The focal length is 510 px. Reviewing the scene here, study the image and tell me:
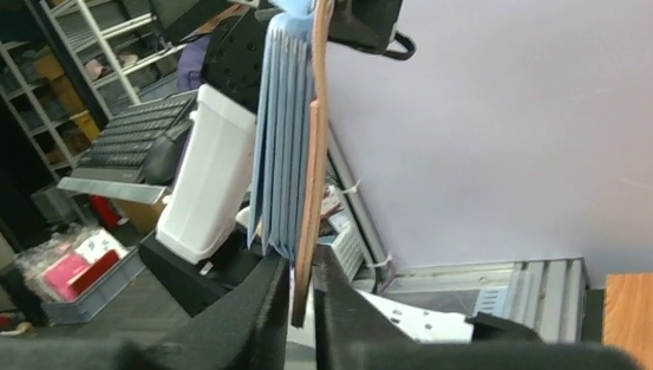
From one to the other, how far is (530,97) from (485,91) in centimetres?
5.3

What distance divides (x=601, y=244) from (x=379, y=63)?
379 mm

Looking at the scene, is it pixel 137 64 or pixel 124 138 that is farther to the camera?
pixel 137 64

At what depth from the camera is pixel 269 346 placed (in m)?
0.108

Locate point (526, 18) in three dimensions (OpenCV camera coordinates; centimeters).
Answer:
(22.7, -18.9, 57.6)

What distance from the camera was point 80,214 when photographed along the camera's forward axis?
4.200m

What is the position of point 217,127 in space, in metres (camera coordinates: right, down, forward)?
(-0.081, -0.043, 0.378)

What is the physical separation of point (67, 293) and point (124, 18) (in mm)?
2240

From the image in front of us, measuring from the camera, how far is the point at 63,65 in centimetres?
403.3

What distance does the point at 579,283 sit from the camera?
659 mm

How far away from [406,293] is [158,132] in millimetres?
430

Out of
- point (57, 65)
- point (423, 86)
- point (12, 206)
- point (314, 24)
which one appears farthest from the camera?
point (57, 65)

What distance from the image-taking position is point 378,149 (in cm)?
74.3

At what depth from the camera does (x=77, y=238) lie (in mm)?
3403

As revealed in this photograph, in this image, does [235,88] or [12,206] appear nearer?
[235,88]

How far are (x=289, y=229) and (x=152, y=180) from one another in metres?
0.463

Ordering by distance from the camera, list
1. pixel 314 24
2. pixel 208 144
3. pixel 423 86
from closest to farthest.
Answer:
pixel 314 24
pixel 208 144
pixel 423 86

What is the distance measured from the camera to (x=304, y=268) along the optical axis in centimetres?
13.5

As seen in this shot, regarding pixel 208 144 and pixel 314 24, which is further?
pixel 208 144

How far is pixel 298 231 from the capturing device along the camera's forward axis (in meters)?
0.135

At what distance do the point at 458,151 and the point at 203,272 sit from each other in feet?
1.294

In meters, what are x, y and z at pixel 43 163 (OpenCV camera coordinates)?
(-2.278, -0.171, 4.052)

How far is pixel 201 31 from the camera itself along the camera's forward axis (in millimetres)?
698
